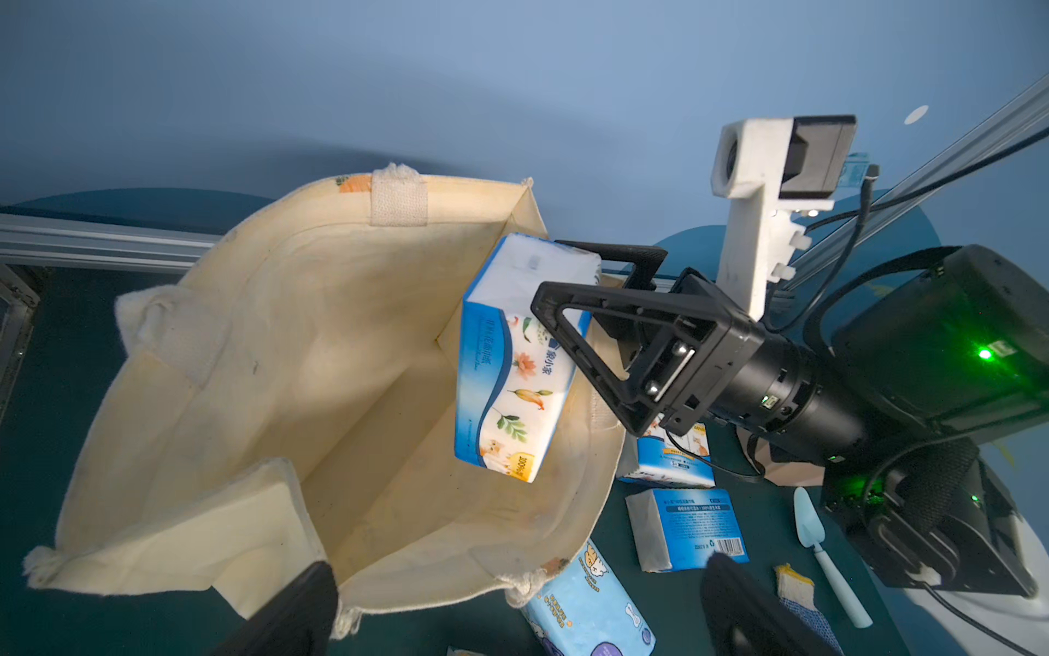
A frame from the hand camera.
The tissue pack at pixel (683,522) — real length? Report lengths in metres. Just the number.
0.144
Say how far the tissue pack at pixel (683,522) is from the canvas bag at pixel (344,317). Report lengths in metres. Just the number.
0.453
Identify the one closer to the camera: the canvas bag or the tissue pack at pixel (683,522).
canvas bag
